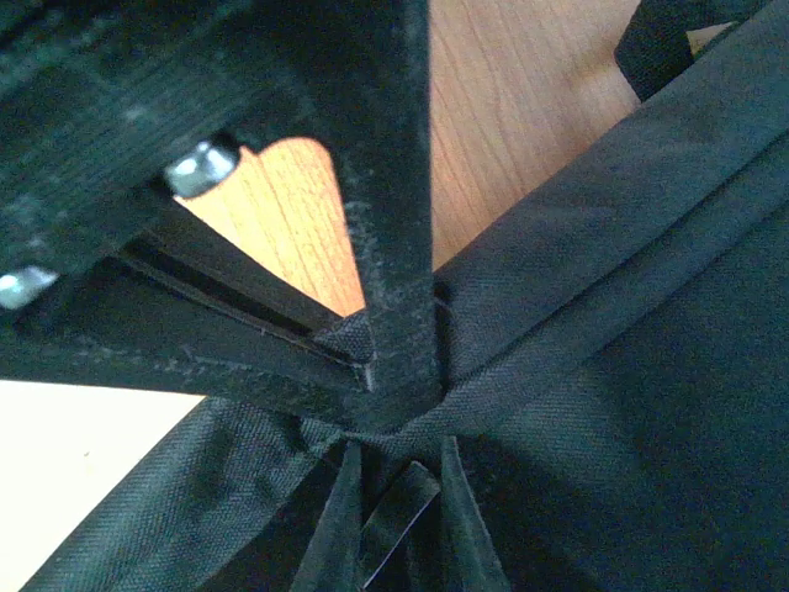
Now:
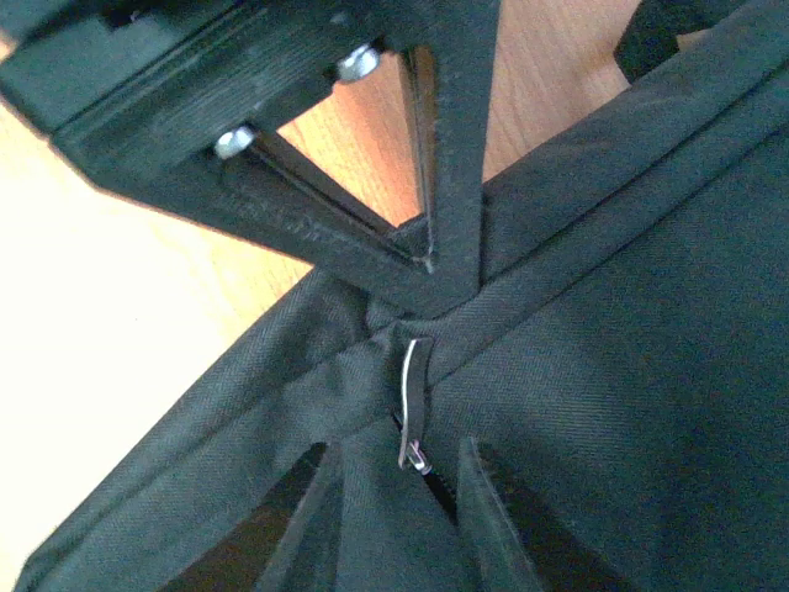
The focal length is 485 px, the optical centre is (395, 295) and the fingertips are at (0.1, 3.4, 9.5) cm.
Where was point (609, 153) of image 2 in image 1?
[605, 223]
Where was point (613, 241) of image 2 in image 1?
[610, 326]
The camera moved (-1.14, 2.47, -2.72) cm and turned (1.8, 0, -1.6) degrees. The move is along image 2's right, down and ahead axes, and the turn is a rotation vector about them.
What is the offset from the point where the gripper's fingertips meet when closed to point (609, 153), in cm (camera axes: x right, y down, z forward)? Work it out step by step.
Match in image 1: (605, 223)
Lens distortion: small
With the camera's turn undone = (605, 223) rotated by (-1.8, 0, 1.6) degrees = (606, 244)
Shift in y = 244 - 153 = 91 px
Pixels from centre = 244 - 295 = -51 px
Depth = (focal length × move down - pixels from centre × move ahead) / shift = (485 × 2.47 - (-51) × (-2.72)) / 91 = (1197.95 - 138.72) / 91 = 1059.23 / 91 = 11.6 cm
Right of the camera = (x - centre x) × depth / focal length = (609 - 395) × 11.6 / 485 = 5.1 cm
Down from the camera = (y - centre y) × depth / focal length = (153 - 295) × 11.6 / 485 = -3.4 cm
Offset = (right, down, depth) - fingertips = (5.1, -3.4, 11.6) - (0.1, 3.4, 9.5) = (5.0, -6.8, 2.1) cm
Between the fingers? no
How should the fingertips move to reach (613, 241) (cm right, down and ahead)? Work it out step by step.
Match in image 1: (610, 326)
Lens distortion: small
With the camera's turn undone = (610, 326) rotated by (-1.8, 0, 1.6) degrees = (609, 347)
Shift in y = 347 - 241 = 106 px
Pixels from centre = 347 - 295 = 52 px
Depth = (focal length × move down - pixels from centre × move ahead) / shift = (485 × 2.47 - 52 × (-2.72)) / 106 = (1197.95 - (-141.44)) / 106 = 1339.39 / 106 = 12.6 cm
Right of the camera = (x - centre x) × depth / focal length = (613 - 395) × 12.6 / 485 = 5.7 cm
Down from the camera = (y - centre y) × depth / focal length = (241 - 295) × 12.6 / 485 = -1.4 cm
Offset = (right, down, depth) - fingertips = (5.7, -1.4, 12.6) - (0.1, 3.4, 9.5) = (5.6, -4.8, 3.1) cm
Between the fingers? no
